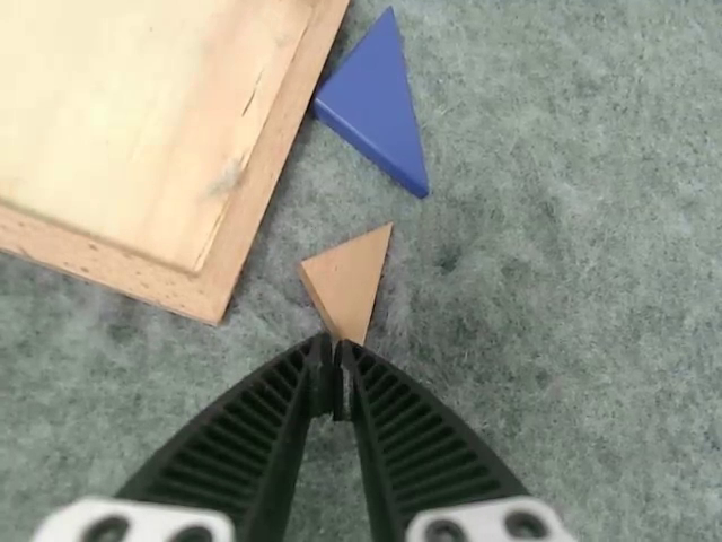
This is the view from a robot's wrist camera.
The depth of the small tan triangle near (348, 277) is 6.1 in.
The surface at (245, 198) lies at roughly 5.8 in from the camera.
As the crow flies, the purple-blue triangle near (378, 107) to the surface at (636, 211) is 4.6 in.
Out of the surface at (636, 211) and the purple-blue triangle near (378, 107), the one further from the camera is the surface at (636, 211).
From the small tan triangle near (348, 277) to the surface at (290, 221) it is 1.0 in.
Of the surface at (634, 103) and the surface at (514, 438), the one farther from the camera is the surface at (634, 103).
